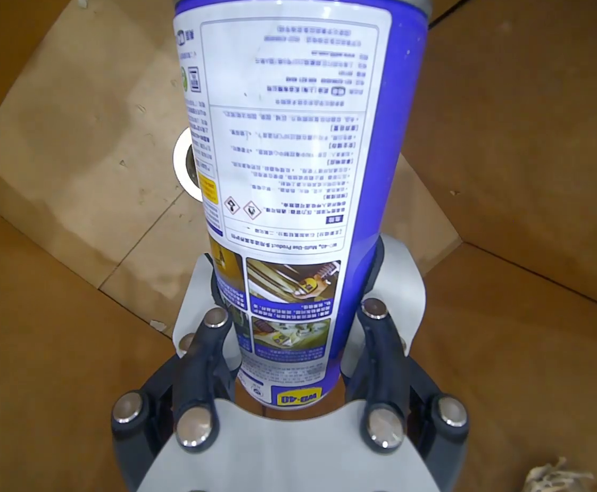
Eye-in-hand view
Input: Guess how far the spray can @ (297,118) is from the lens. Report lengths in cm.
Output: It's 5.1 centimeters away.
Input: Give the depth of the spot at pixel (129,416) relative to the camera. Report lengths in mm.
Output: Looks like 64 millimeters.
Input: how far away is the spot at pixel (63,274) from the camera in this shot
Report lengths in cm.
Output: About 17.8 centimeters.
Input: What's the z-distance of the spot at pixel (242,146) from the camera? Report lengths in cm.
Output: It's 5.6 centimeters away.
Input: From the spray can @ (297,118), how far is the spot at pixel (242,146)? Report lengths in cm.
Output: 1.4 centimeters or so.
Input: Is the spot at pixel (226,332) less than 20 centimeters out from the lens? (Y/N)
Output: Y.
